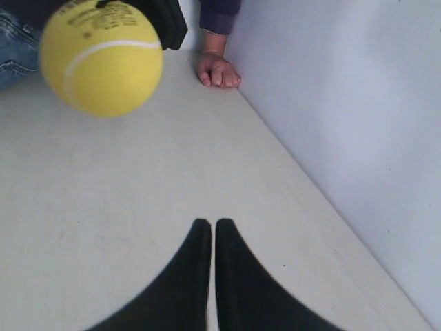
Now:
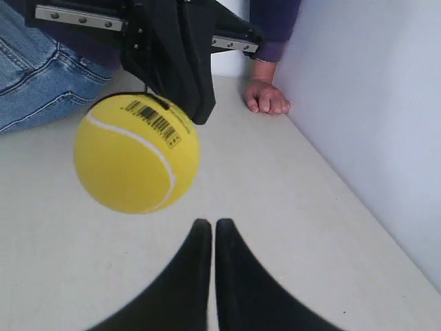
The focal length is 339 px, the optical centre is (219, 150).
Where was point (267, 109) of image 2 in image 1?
[219, 83]
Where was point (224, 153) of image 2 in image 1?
[176, 125]
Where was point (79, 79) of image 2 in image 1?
[23, 48]
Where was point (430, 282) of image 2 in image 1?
[358, 238]
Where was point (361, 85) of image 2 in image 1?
[305, 61]
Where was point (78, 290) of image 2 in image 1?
[31, 259]
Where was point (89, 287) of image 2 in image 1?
[43, 255]
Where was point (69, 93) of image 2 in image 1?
[12, 62]
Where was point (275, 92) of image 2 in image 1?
[227, 66]
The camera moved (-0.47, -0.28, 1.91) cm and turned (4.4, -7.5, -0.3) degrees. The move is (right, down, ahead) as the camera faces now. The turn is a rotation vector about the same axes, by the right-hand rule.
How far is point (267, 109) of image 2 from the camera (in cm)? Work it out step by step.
In image 1: (219, 83)
Lens distortion: small
Without the rotation = (219, 83) rotated by (-4.4, 7.5, 0.3) degrees = (264, 109)
Parallax in x = 264 - 267 = -3 px, too small to triangulate
Estimated depth ≈ 72.5 cm
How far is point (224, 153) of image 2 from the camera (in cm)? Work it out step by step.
In image 1: (176, 125)
Lens distortion: small
Without the rotation = (176, 125) rotated by (-4.4, 7.5, 0.3) degrees = (221, 151)
Parallax in x = 221 - 224 = -3 px, too small to triangulate
Estimated depth ≈ 57.7 cm
